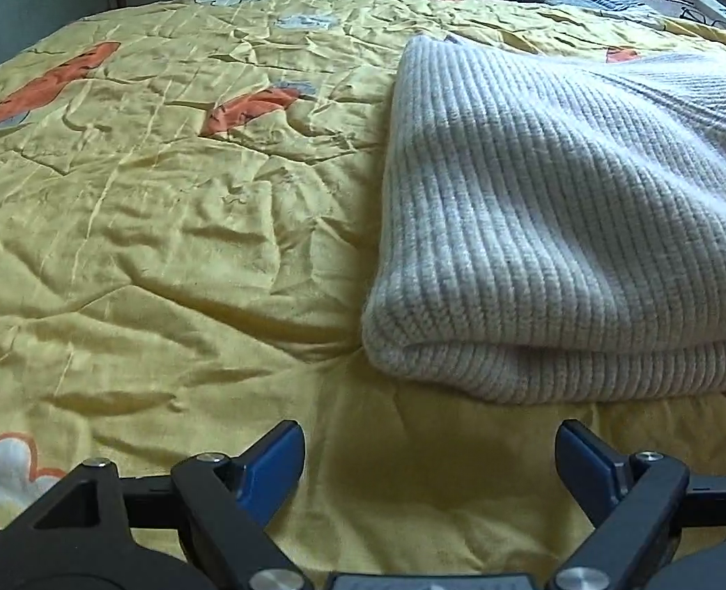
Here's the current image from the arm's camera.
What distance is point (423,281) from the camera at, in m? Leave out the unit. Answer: 0.157
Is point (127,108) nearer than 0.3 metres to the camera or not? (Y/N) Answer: N.
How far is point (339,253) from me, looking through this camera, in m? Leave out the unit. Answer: 0.233
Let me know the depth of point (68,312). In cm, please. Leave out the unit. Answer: 21.2
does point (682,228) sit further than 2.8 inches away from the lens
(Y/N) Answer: Y.
